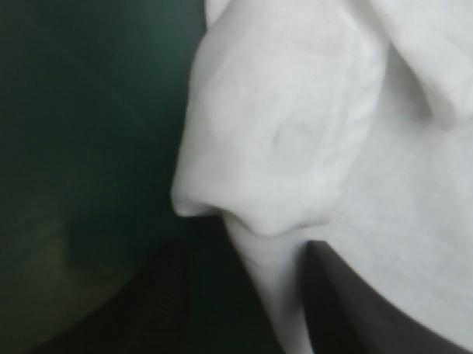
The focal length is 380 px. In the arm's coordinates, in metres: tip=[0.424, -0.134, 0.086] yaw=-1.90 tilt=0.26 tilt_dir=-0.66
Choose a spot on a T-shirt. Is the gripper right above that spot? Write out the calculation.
T-shirt: at (311, 140)
Where the gripper would land: (250, 267)
Offset right in the image ~ 0.017 m
Offset up in the image ~ 0.040 m
Image right, in the arm's axes = (cos(yaw), sin(yaw)) = (cos(-1.90), sin(-1.90)) = (-0.323, -0.946)
Image up, in the arm's axes = (-sin(yaw), cos(yaw)) = (0.946, -0.323)
Move = offset right * image right + offset up * image up = 0.017 * (-0.323, -0.946) + 0.040 * (0.946, -0.323) = (0.032, -0.029) m
Target = tip + move = (0.424, -0.134) + (0.032, -0.029) = (0.456, -0.163) m
Length of the move = sqrt(0.032**2 + (-0.029)**2) = 0.043 m
Lined up (within 0.02 m)? 0.043 >= 0.02, so no
